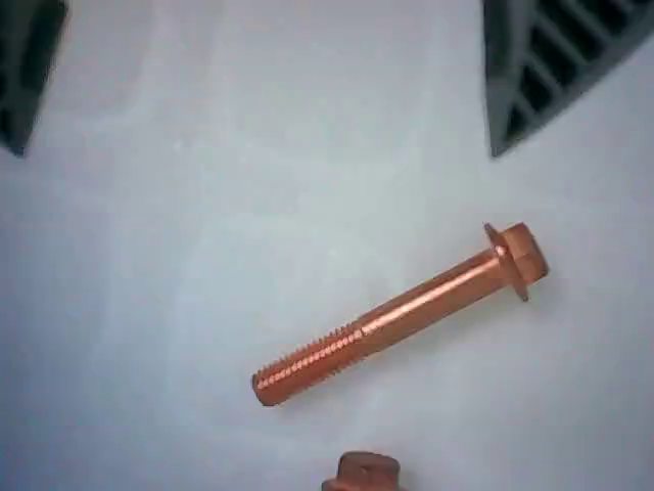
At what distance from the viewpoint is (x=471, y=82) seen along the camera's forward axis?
236 mm

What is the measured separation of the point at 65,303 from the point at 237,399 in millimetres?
104

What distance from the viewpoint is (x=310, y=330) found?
0.250 m

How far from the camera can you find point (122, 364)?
251 mm

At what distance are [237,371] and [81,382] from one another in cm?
8.4

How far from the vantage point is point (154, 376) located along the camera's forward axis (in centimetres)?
25.2

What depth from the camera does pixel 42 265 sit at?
0.801 feet

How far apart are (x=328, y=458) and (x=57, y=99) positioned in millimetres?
237

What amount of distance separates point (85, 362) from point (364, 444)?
0.158 metres

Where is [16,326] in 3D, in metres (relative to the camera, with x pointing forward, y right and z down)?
(0.247, -0.159, 0.046)

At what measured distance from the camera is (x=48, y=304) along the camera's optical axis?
0.246m

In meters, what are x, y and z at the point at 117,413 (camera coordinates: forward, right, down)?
(0.254, -0.108, 0.095)

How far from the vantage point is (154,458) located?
25.7 centimetres

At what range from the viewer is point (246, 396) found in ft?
0.833

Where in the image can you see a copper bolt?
[399, 312]
